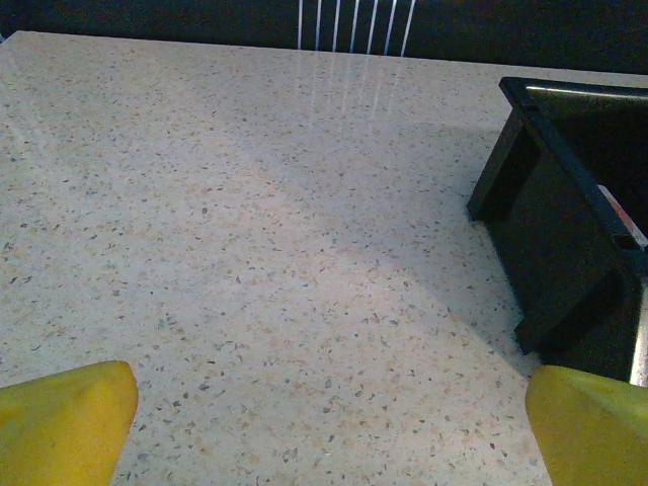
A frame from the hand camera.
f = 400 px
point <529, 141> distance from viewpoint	204 mm
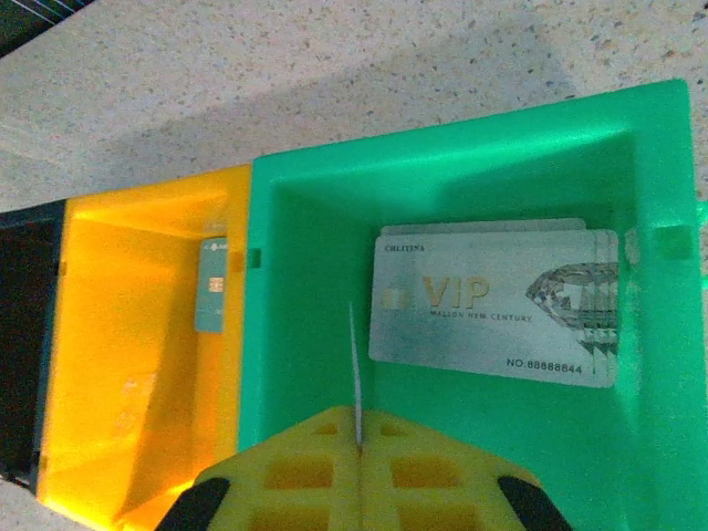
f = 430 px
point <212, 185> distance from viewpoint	157 mm
